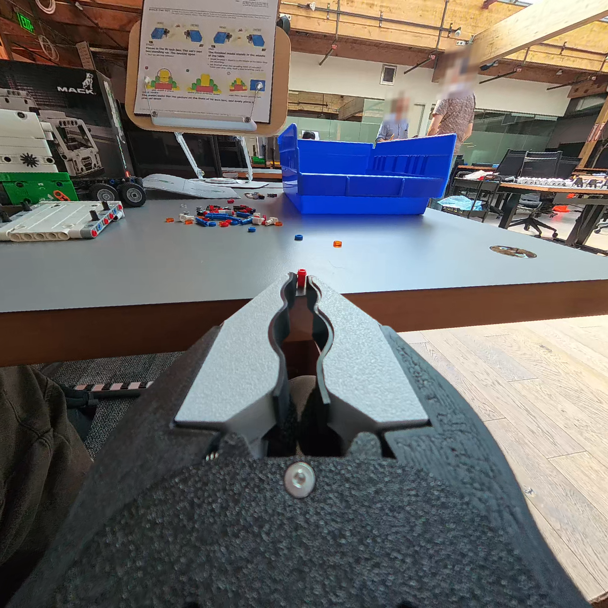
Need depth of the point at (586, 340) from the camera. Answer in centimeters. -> It's roughly 140.6 centimeters from the lens.
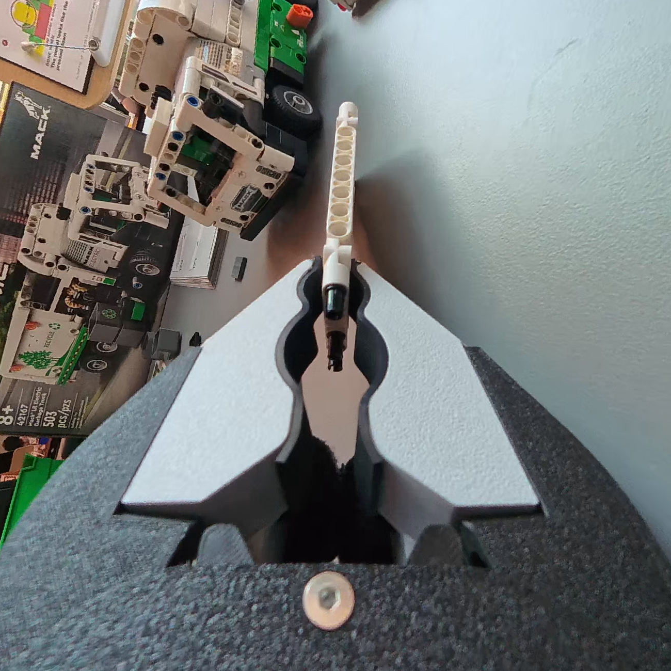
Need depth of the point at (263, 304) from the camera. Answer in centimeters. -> It's roughly 10.9 centimeters from the lens.
